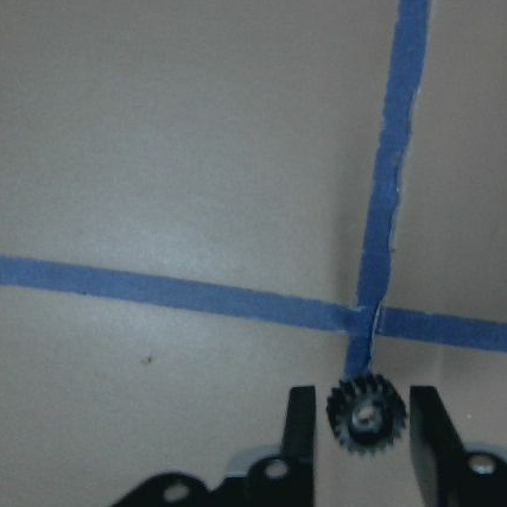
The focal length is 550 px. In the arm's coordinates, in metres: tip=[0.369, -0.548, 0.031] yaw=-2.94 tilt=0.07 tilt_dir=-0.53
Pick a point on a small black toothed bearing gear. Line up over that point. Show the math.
Small black toothed bearing gear: at (367, 416)
Spot straight below the gripper: (362, 419)
Offset right in the picture ≈ 0.001 m
Offset up in the picture ≈ 0.001 m
Picture right, in the arm's axes = (cos(yaw), sin(yaw)) = (cos(-2.94), sin(-2.94)) = (-0.980, -0.200)
Picture up, in the arm's axes = (-sin(yaw), cos(yaw)) = (0.200, -0.980)
Move = offset right * picture right + offset up * picture up = 0.001 * (-0.980, -0.200) + 0.001 * (0.200, -0.980) = (-0.001, -0.001) m
New position = tip + move = (0.369, -0.548) + (-0.001, -0.001) = (0.368, -0.549) m
Length of the move = sqrt((-0.001)^2 + (-0.001)^2) = 0.001 m
Already lined up (within 0.02 m)? 0.001 < 0.02, so yes
